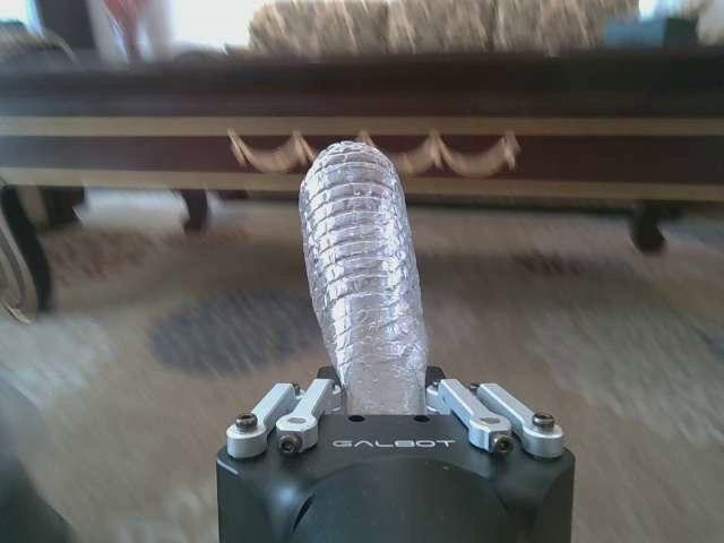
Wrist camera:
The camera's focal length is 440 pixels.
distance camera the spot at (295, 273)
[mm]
1216
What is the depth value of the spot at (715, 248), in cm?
140.3
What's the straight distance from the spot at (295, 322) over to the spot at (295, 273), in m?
0.300
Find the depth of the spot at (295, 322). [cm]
93.8
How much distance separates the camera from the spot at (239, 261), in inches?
51.2
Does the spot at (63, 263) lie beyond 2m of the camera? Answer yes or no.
no
